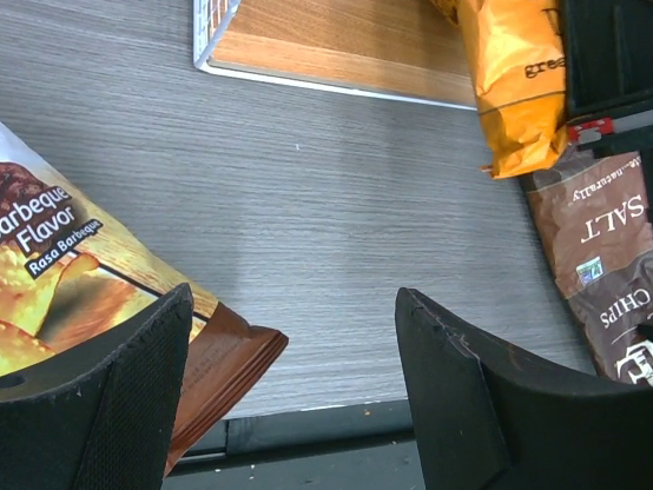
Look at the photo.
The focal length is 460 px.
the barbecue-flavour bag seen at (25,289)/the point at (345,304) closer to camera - The barbecue-flavour bag seen at (25,289).
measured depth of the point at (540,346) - 40.3 cm.
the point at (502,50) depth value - 24.5 cm.
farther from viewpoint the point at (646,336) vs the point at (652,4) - The point at (646,336).
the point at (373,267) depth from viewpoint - 32.8 cm.
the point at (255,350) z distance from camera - 21.3 cm.
